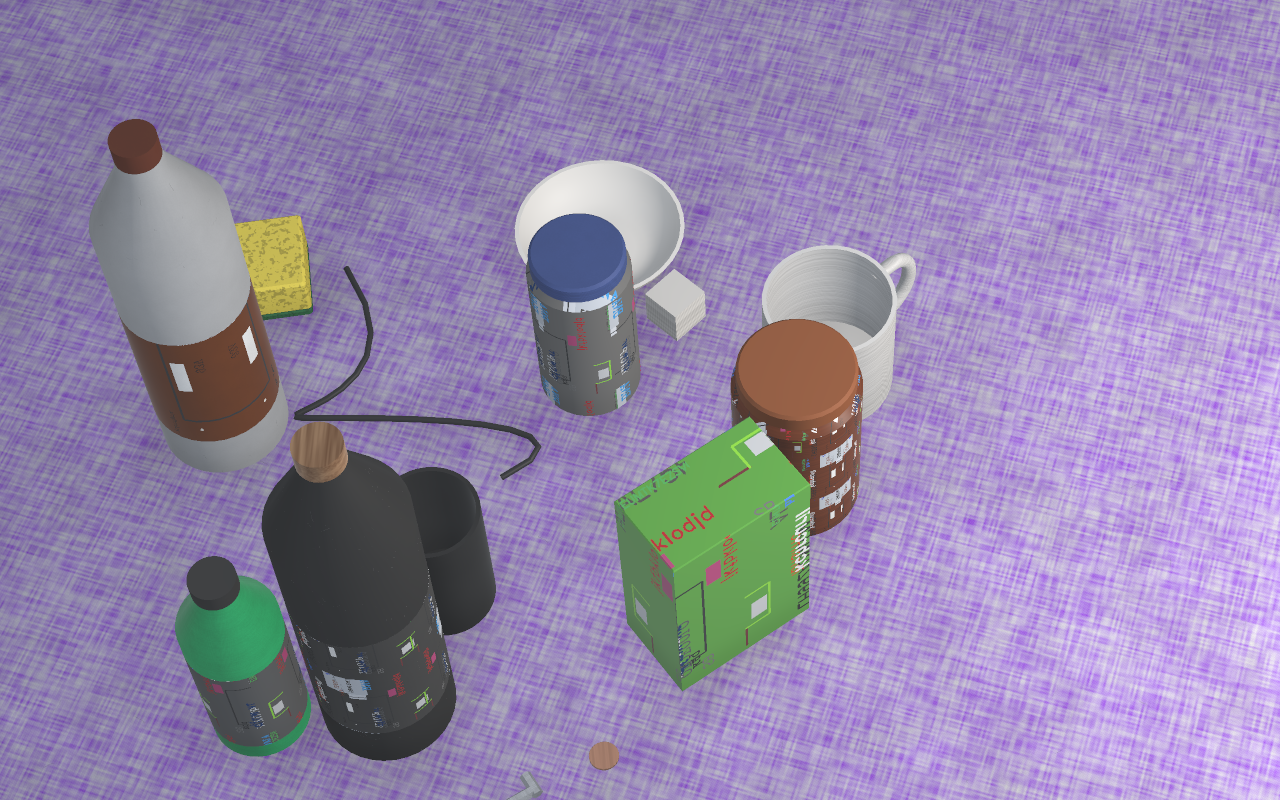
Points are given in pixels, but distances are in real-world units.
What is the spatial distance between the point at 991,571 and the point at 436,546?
1.216ft

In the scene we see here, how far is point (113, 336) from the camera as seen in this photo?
6.124 feet

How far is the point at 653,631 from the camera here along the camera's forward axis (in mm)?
1671

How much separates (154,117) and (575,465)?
1.496ft

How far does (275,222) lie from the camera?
186.9 cm

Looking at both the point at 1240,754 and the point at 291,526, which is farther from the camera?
the point at 1240,754

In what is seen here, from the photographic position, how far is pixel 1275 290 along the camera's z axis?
184.0 centimetres

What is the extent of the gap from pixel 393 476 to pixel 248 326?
0.801 feet

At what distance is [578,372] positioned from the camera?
5.767 feet

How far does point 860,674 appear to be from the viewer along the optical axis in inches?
66.54

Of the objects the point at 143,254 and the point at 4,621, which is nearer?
the point at 143,254

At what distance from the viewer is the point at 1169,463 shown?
1.77 m

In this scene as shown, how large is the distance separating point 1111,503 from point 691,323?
320 millimetres

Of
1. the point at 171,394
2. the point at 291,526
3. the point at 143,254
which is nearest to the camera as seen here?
the point at 291,526

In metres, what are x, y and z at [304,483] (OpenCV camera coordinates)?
(-0.186, 0.046, 1.447)

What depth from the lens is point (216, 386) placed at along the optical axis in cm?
171.4

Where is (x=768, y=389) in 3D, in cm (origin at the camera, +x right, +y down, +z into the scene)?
(8.1, -0.7, 163.9)
